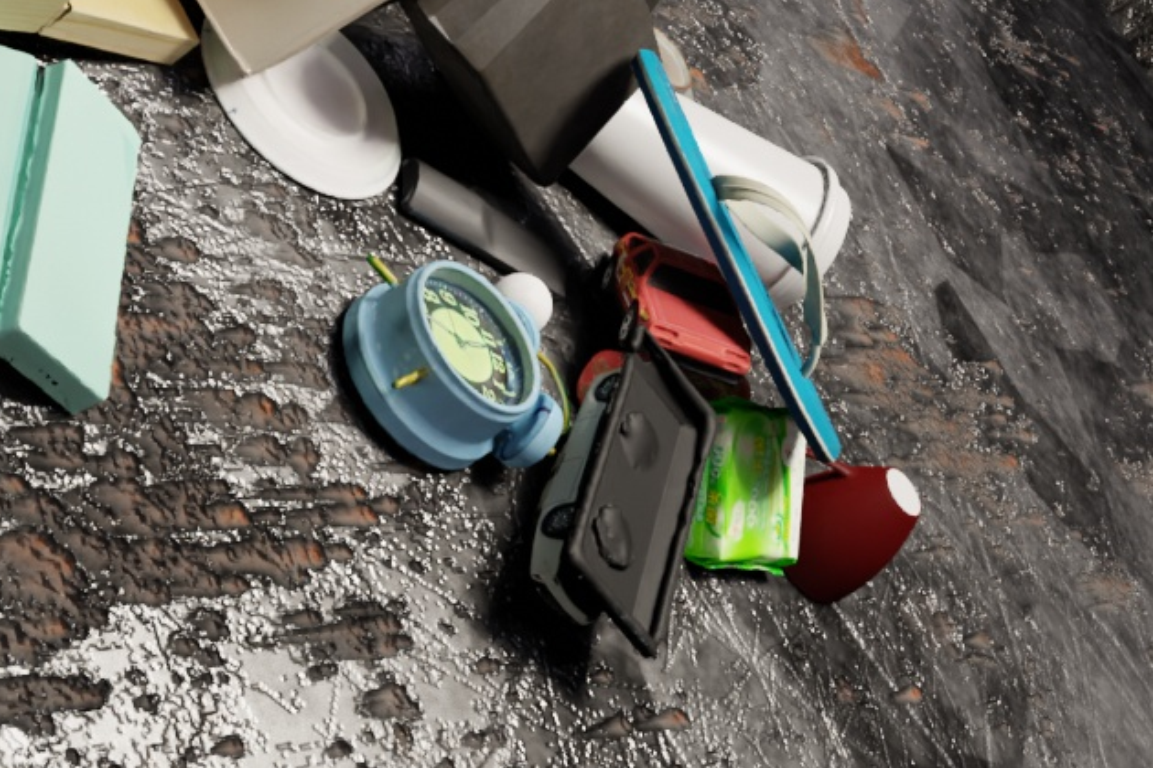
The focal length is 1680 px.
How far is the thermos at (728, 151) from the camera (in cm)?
125.3
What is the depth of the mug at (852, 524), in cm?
116.3
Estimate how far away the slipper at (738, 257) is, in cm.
109.7
